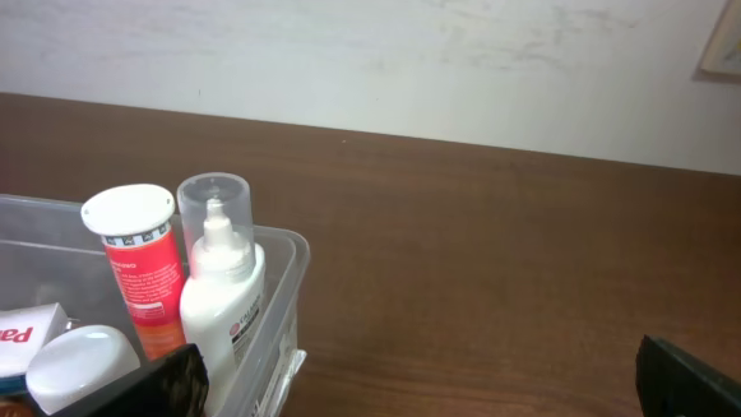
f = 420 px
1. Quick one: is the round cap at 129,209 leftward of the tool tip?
Yes
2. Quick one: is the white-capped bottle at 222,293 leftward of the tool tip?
Yes
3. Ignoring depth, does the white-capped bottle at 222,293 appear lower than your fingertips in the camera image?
No
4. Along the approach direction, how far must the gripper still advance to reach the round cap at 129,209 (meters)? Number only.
0.088
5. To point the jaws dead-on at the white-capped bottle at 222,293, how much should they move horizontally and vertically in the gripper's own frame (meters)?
left: 0.086 / down: 0.042
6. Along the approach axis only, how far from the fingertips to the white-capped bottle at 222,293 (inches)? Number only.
3.5
